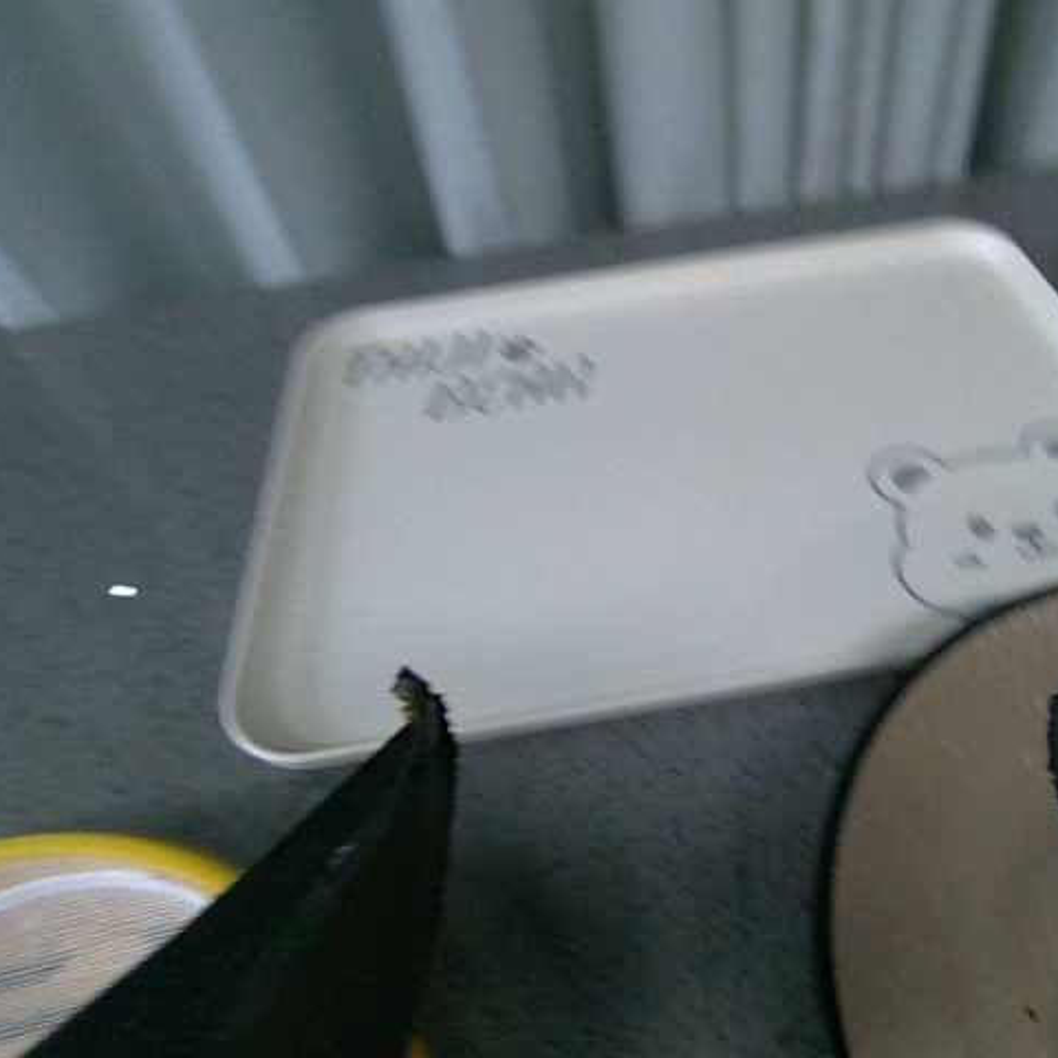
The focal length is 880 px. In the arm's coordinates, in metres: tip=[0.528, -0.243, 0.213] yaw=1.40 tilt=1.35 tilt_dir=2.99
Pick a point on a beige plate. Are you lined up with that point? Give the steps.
Beige plate: pixel (964, 942)
Going straight down, the gripper lands: below the picture
Offset right in the picture ≈ 0.064 m
Offset up in the picture ≈ 0.034 m
Picture right, in the arm's axes = (cos(yaw), sin(yaw)) = (cos(1.40), sin(1.40)) = (0.170, 0.985)
Picture up, in the arm's axes = (-sin(yaw), cos(yaw)) = (-0.985, 0.170)
Move = offset right × picture right + offset up × picture up = 0.064 × (0.170, 0.985) + 0.034 × (-0.985, 0.170) = (-0.023, 0.069) m
Target = tip + move = (0.528, -0.243) + (-0.023, 0.069) = (0.505, -0.174) m
Distance to move = √((-0.023)² + 0.069²) = 0.073 m
Lined up (within 0.02 m)? 0.073 ≥ 0.02, so no
